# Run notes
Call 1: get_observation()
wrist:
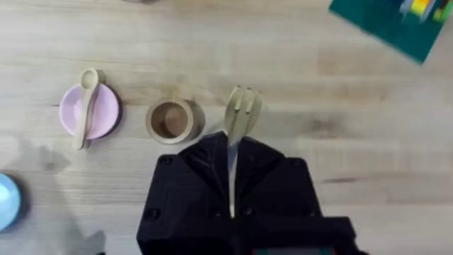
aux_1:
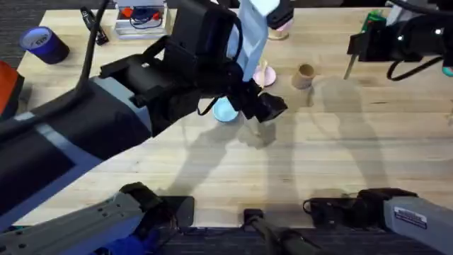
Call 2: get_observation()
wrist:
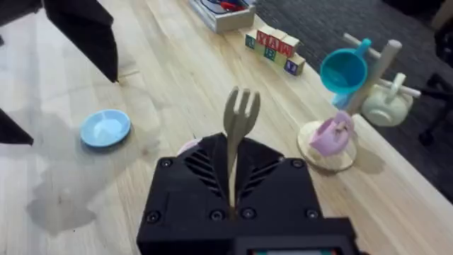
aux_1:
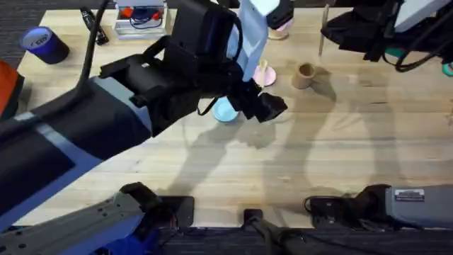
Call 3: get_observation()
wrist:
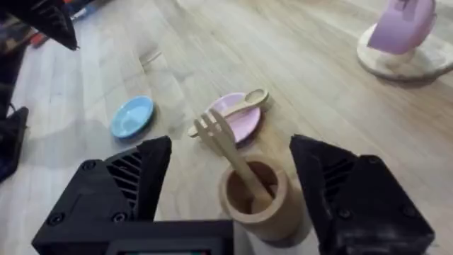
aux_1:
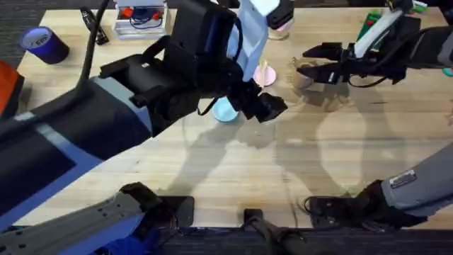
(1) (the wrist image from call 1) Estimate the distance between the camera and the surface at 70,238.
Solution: 348 millimetres.
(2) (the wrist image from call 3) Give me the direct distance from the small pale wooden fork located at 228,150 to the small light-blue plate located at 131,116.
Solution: Around 254 millimetres, point to point.
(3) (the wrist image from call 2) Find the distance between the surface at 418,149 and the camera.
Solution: Maybe 1548 millimetres.
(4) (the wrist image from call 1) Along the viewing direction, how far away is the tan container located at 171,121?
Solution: I'd say 339 millimetres.
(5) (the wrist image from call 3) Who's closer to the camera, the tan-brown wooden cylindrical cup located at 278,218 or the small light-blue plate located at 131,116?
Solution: It's the tan-brown wooden cylindrical cup.
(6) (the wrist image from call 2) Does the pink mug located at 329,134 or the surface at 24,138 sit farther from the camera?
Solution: The pink mug located at 329,134 is the more distant one.
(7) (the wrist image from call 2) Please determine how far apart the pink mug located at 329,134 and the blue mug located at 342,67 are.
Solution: Somewhere around 92 millimetres.
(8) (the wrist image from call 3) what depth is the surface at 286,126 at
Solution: It's about 290 millimetres away.
